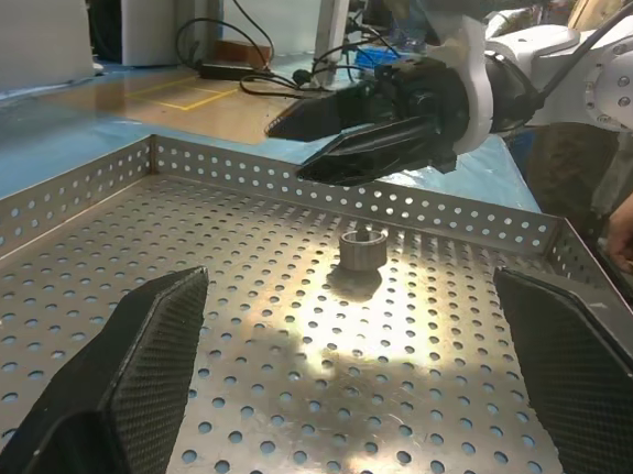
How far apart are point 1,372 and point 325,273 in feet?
0.656

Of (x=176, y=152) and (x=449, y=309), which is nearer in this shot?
(x=449, y=309)

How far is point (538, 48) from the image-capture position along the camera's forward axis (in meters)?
0.261

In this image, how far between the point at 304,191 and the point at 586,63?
237 mm

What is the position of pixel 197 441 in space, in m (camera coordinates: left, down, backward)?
(0.052, 0.089, -0.183)

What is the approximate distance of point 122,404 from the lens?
0.060 metres

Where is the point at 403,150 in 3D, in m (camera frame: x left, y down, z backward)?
(-0.047, -0.047, -0.236)

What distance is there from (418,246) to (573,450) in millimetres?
299

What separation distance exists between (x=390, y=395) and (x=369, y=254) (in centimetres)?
11.4

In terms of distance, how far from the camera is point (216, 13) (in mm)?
1011

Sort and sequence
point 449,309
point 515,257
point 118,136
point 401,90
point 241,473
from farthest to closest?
point 118,136 → point 515,257 → point 449,309 → point 401,90 → point 241,473

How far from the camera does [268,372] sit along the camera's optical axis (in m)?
0.224

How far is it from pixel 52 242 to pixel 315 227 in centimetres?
20.3

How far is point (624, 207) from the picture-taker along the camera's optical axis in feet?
1.778

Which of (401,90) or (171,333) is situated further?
(401,90)

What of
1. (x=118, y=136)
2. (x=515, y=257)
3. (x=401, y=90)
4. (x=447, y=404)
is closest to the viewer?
(x=447, y=404)

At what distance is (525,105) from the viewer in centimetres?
25.9

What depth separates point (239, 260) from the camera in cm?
31.6

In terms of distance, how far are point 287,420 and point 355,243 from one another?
145mm

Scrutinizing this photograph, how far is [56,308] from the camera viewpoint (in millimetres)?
241

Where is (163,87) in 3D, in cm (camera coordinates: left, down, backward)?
(27.8, -27.1, -77.4)

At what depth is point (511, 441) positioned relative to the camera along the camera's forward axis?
0.202m

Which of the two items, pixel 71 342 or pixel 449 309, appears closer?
pixel 71 342
